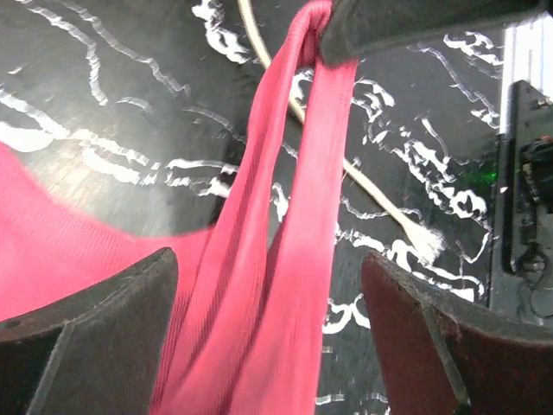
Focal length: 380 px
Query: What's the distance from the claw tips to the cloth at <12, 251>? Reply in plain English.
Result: The gap from the gripper tips to the cloth at <12, 251> is around 4.4 inches.
